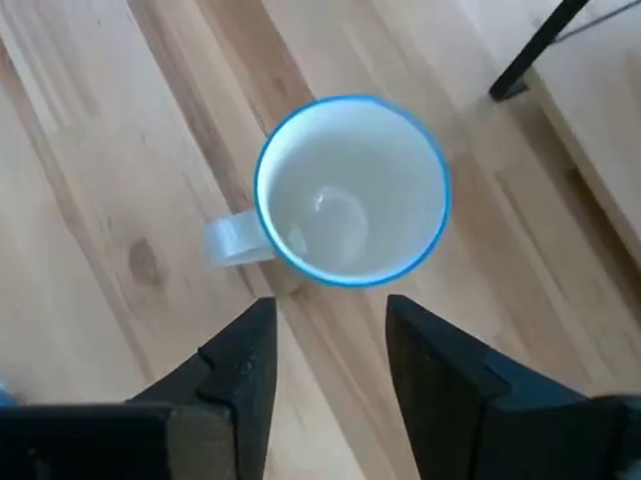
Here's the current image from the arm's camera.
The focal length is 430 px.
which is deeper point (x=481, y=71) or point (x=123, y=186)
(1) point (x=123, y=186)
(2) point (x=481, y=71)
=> (2)
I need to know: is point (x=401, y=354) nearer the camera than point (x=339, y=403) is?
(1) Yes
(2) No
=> (1)
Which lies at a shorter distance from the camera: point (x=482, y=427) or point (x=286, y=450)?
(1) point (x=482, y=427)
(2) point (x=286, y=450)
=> (1)
